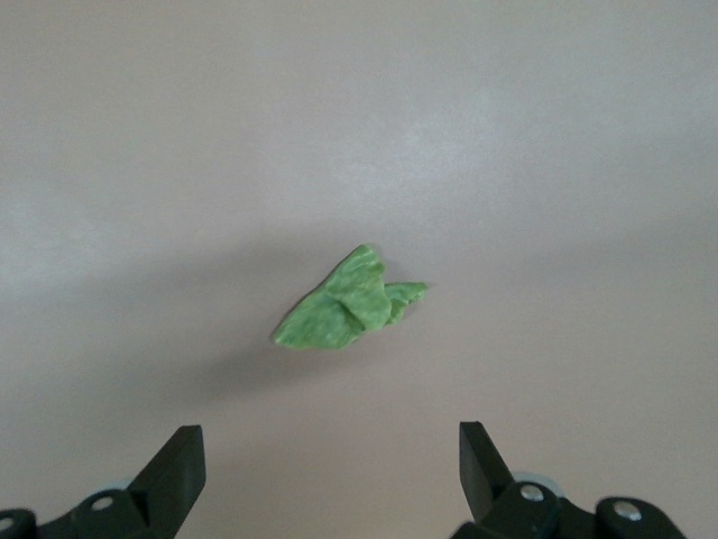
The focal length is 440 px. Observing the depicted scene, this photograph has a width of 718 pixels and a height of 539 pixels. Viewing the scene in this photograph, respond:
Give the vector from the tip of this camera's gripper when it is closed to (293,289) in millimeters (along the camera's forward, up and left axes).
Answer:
(250, 43, 54)

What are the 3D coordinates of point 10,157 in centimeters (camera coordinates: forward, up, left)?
(38.5, 10.1, 31.4)

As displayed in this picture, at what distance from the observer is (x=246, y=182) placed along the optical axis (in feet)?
1.302

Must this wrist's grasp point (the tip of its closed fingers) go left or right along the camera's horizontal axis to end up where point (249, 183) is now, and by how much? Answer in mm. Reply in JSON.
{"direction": "left", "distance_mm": 92}

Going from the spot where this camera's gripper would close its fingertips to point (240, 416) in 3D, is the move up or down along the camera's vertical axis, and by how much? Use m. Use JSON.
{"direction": "down", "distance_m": 0.084}

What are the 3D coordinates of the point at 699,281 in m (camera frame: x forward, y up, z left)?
(0.430, -0.010, -0.338)

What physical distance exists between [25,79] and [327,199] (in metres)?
0.282

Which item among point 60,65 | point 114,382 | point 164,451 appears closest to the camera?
point 164,451

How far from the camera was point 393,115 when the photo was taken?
394mm

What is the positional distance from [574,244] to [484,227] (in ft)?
0.302

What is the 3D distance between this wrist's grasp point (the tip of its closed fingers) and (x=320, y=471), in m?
0.315

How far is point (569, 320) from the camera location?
43.0cm

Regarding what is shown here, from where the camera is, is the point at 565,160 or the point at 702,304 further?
the point at 702,304

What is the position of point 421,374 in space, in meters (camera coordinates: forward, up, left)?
(0.432, -0.103, -0.059)

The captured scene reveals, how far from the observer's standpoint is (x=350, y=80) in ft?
1.272

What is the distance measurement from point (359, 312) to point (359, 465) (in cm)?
16.4

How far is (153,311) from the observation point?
411 mm

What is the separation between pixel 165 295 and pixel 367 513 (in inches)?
11.92

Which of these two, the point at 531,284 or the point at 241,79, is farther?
the point at 531,284

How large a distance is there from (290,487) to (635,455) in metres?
0.365

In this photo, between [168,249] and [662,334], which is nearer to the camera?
[168,249]

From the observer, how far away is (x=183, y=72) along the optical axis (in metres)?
0.381

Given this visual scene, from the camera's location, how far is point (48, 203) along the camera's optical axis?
0.392m

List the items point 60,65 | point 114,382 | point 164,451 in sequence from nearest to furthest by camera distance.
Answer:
point 164,451 < point 60,65 < point 114,382

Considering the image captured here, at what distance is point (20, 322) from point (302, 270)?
0.271 metres

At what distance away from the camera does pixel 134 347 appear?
415mm

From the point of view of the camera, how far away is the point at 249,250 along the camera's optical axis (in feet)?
1.333
